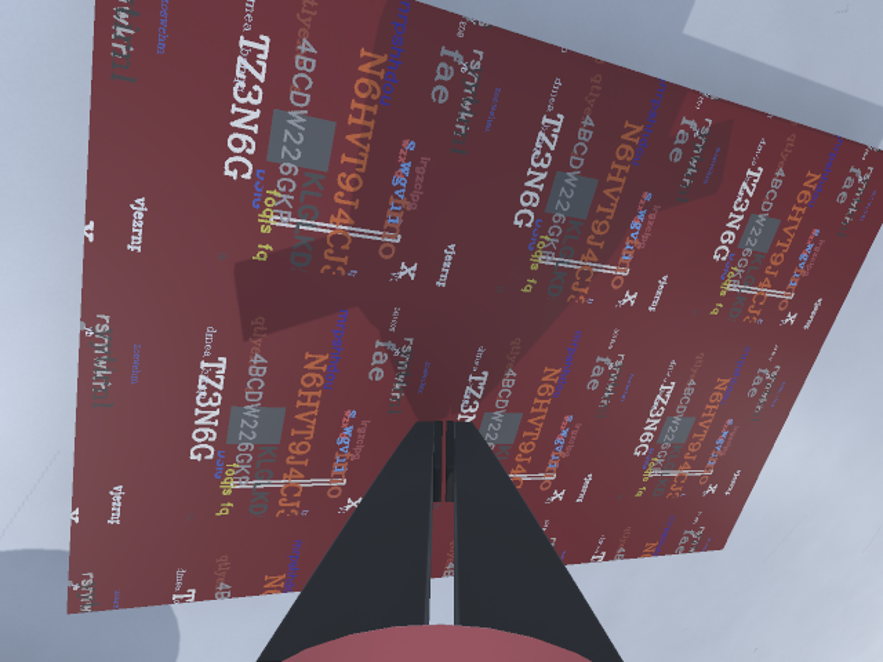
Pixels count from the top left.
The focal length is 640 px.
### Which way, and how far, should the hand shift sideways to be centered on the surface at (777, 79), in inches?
right: 4.2

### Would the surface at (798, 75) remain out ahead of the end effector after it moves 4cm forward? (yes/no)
Yes.

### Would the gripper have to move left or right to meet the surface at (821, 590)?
right

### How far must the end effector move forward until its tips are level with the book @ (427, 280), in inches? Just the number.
0.3

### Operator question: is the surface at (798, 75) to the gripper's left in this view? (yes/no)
No.

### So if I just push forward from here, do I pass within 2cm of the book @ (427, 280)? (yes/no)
No.

